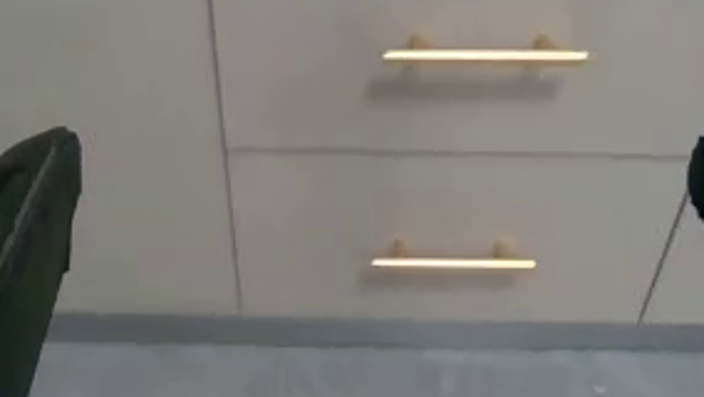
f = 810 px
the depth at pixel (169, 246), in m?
0.756m
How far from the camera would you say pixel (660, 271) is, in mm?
792mm
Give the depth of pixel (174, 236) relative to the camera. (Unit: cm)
74.6cm
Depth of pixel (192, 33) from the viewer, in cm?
59.9cm
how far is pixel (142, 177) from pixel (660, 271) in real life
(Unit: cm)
49.4cm
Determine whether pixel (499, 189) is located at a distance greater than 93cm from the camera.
No
